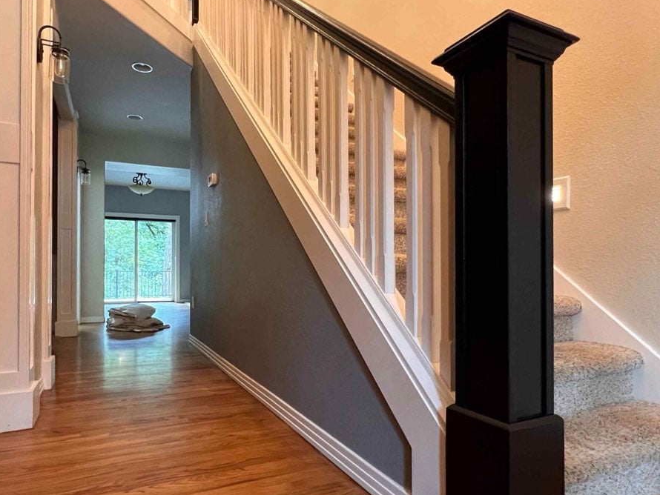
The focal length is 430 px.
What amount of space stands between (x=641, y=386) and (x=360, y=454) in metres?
1.05

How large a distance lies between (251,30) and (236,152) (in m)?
0.63

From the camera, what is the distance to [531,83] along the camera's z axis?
2.93 ft

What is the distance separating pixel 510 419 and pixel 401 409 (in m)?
0.33

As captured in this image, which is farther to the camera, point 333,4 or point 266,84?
point 333,4

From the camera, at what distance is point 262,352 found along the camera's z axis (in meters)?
1.99

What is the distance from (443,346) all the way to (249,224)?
130 cm

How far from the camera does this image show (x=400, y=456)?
1.11 m

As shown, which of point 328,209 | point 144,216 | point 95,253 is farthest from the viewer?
point 144,216

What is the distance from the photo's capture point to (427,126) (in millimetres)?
1136

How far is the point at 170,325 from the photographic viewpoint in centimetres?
474

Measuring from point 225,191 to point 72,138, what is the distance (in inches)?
96.5

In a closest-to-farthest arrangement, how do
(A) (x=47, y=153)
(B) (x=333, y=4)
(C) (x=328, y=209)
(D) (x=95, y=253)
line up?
1. (C) (x=328, y=209)
2. (A) (x=47, y=153)
3. (B) (x=333, y=4)
4. (D) (x=95, y=253)

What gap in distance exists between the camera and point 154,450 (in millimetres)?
1418

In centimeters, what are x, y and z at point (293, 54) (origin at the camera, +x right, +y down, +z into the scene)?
(-16, -79, 181)

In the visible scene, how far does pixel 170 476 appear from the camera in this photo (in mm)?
1232

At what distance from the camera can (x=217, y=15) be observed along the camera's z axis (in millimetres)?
2854

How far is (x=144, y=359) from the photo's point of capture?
2.91 m

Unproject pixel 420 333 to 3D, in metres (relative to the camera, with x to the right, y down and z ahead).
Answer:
(0.23, 0.22, 1.11)

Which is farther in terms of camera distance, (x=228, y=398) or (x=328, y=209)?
(x=228, y=398)

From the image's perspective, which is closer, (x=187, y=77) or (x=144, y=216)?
(x=187, y=77)

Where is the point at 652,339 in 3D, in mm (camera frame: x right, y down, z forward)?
(1111, 324, 1536)

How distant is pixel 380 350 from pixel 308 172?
0.78 m
